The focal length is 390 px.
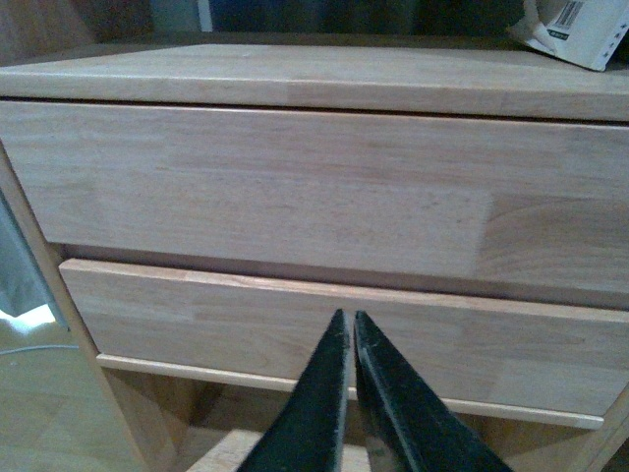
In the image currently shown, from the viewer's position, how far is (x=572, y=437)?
0.450 meters

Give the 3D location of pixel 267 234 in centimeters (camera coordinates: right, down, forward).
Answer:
(-3.8, -0.6, 32.4)

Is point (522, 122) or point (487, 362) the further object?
point (487, 362)

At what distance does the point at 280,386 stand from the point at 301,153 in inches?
10.64

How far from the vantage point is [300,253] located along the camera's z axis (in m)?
0.330

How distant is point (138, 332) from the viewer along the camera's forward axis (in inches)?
16.58

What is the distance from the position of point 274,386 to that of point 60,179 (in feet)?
0.957

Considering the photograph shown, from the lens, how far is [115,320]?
1.362 ft

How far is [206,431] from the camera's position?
0.752 m

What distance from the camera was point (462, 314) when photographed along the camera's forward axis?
0.341 meters

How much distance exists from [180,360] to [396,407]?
0.419 m

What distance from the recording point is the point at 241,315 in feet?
1.248

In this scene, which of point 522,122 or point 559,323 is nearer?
point 522,122

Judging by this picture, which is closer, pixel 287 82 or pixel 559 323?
pixel 287 82

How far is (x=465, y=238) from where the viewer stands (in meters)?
0.299

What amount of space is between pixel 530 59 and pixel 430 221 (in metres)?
0.177

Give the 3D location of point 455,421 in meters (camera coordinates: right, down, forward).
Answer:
(0.024, 0.030, 0.065)
